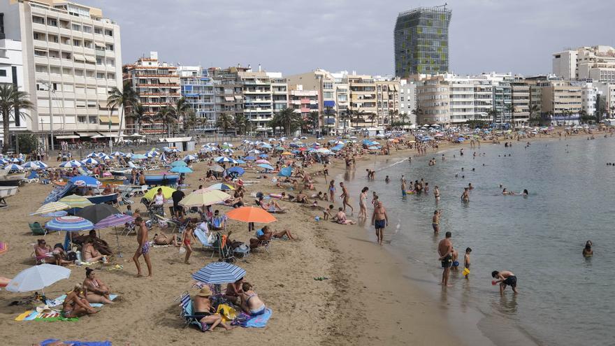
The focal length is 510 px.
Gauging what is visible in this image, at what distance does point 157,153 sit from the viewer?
48.0 metres

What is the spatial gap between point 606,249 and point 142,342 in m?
15.5

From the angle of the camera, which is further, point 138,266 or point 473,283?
point 473,283

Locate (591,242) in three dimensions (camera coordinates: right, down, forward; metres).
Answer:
(10.02, 2.44, 18.06)

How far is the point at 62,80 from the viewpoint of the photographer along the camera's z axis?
5928cm

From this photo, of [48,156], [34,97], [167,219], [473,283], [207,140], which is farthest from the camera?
[207,140]

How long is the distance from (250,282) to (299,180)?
836 inches

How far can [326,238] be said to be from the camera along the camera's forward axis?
17266 mm

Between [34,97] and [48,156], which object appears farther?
[34,97]

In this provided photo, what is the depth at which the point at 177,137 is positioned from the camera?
6656 centimetres

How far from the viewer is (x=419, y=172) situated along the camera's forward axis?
151 feet

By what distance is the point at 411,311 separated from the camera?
35.8ft

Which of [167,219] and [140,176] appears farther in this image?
[140,176]

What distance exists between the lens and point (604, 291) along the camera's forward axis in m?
12.8

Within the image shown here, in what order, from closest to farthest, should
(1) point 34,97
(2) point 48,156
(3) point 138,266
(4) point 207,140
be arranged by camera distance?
(3) point 138,266
(2) point 48,156
(1) point 34,97
(4) point 207,140

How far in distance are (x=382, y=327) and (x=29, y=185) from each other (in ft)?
82.4

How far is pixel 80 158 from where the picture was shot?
4069cm

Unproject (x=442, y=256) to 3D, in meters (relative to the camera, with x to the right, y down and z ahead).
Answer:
(3.37, 2.09, 12.77)

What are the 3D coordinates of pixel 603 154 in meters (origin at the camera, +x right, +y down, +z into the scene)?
(36.09, -2.30, 62.47)

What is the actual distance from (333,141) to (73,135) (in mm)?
31582

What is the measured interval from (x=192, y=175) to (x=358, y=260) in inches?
799

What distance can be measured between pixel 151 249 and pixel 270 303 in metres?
4.73

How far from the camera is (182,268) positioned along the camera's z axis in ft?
38.7
